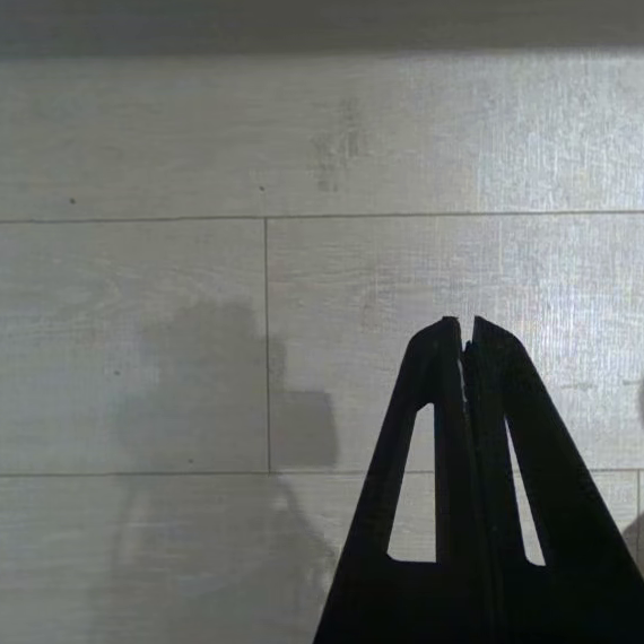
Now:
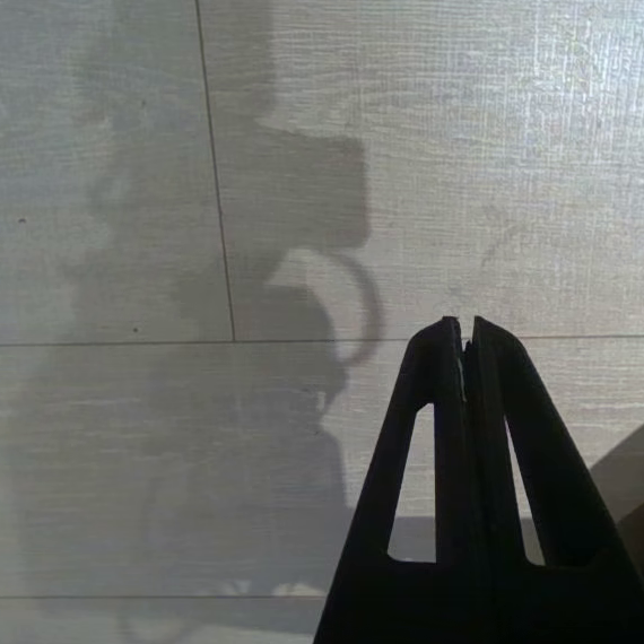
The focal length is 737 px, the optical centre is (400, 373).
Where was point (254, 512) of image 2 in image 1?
[273, 631]
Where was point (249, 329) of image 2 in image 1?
[282, 461]
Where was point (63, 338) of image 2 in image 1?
[132, 468]
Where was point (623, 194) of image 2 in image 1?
[570, 357]
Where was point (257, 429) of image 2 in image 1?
[281, 550]
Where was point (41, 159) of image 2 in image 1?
[139, 329]
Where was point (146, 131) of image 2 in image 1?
[219, 310]
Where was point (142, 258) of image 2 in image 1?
[204, 403]
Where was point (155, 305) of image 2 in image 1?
[209, 441]
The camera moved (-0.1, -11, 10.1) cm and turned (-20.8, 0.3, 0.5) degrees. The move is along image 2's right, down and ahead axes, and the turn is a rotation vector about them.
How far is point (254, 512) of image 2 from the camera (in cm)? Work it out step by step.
Match in image 1: (273, 631)
Lens distortion: small
Corrected for the turn = (273, 631) rotated by (20.8, -0.3, -0.5) degrees = (277, 355)
Shift in y = 355 − 512 = -157 px
Pixels from centre = 355 − 373 = -18 px
Depth = (focal length × move down − pixels from centre × move ahead) ÷ shift = (737 × (-11) − (-18) × 10.1) ÷ (-157) = (-8107 − (-181.8)) ÷ (-157) = -7925.2 ÷ (-157) = 50.5 cm
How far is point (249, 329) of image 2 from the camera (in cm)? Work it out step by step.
Match in image 1: (282, 461)
Lens distortion: small
Corrected for the turn = (282, 461) rotated by (20.8, -0.3, -0.5) degrees = (275, 190)
Shift in y = 190 − 329 = -139 px
Pixels from centre = 190 − 373 = -183 px
Depth = (focal length × move down − pixels from centre × move ahead) ÷ shift = (737 × (-11) − (-183) × 10.1) ÷ (-139) = (-8107 − (-1848.3)) ÷ (-139) = -6258.7 ÷ (-139) = 45.0 cm
